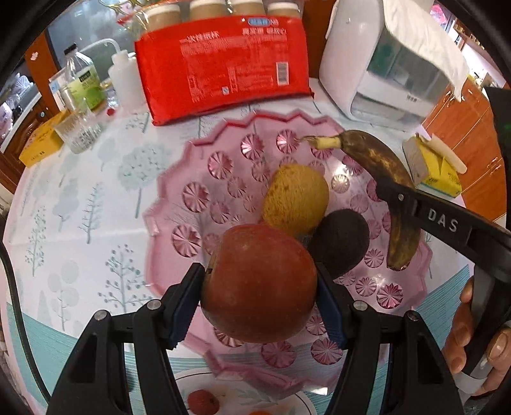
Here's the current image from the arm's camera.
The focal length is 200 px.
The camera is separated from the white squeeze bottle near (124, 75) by 22.7 cm.
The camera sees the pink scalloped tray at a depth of 19.7 cm.
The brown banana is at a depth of 13.7 cm.
